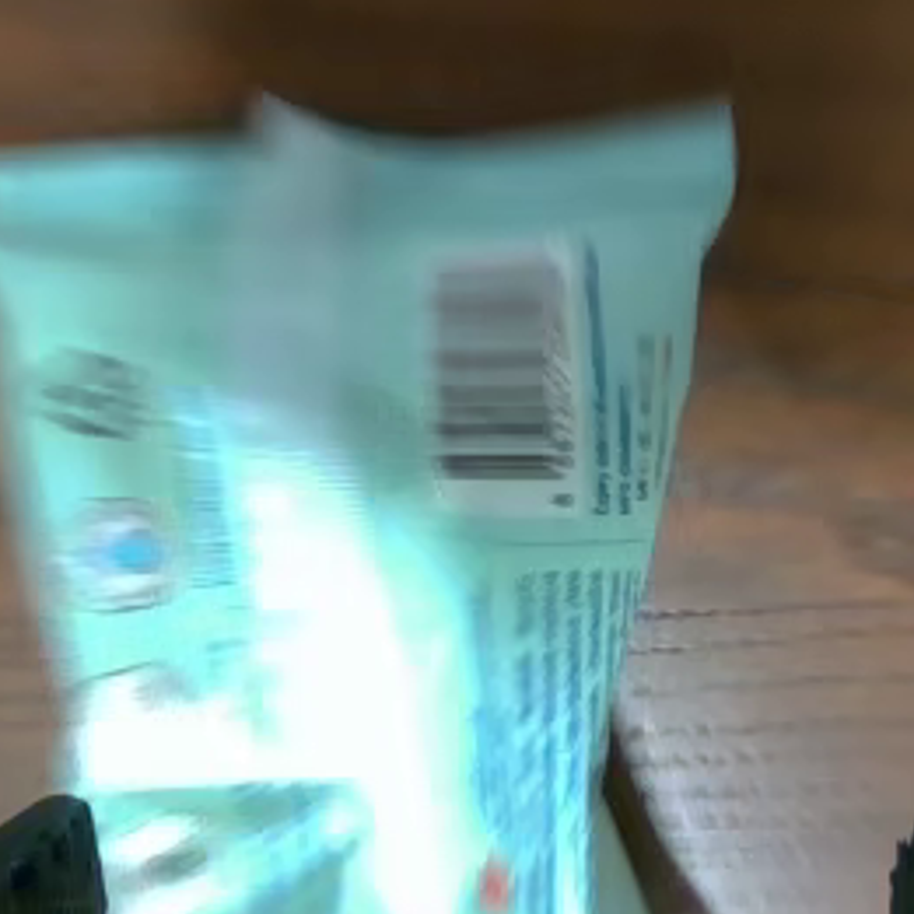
> Let me know the depth of the barcode. I need it in centimetres. Tell me briefly.
Depth: 12.1 cm.
> What would a ruler say the barcode is, lengthwise, in centimetres? Tell me briefly.
Roughly 2.7 cm.
> Measure the straight-line distance from the barcode at (506,418) to the pale green wipes pack at (334,330). I need it in centimetres. Tell me briefly.
It's about 2.0 cm.
> Depth of the pale green wipes pack from the viewer, in centimetres? Tell me briefly.
The camera is 12.1 cm from the pale green wipes pack.
